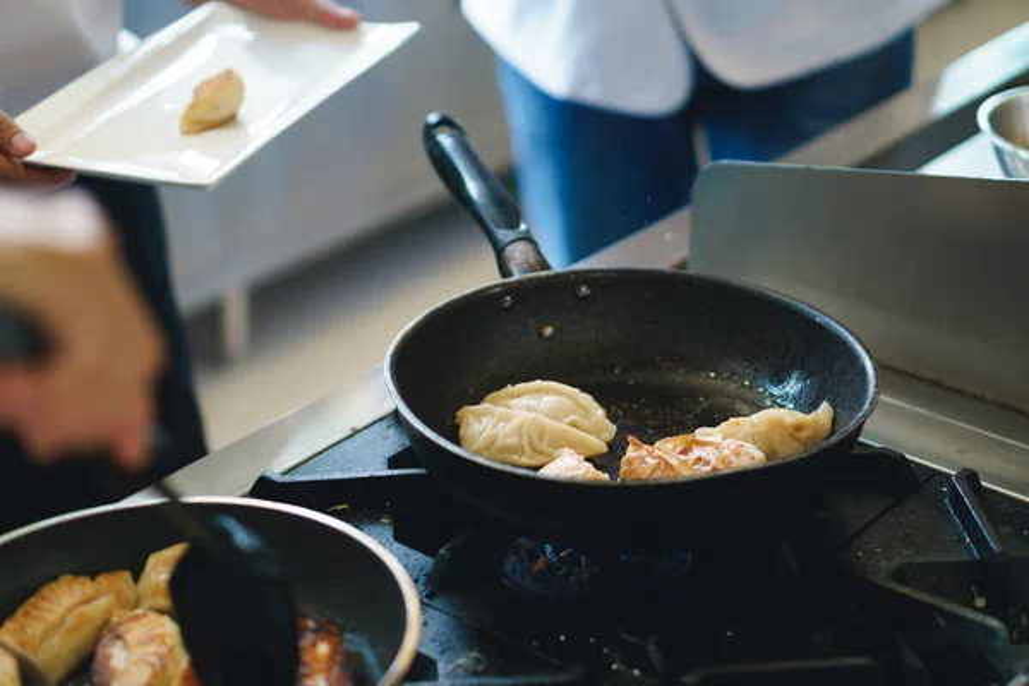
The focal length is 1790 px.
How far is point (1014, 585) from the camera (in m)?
0.936
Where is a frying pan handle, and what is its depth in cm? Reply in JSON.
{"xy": [481, 196], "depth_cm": 116.3}
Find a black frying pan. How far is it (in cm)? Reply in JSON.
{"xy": [626, 371], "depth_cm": 113.2}
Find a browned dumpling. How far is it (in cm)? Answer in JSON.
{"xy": [686, 457], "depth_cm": 96.9}
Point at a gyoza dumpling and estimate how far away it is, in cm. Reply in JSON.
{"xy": [520, 436], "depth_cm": 103.7}
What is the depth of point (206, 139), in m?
1.284
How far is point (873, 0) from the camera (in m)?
1.548
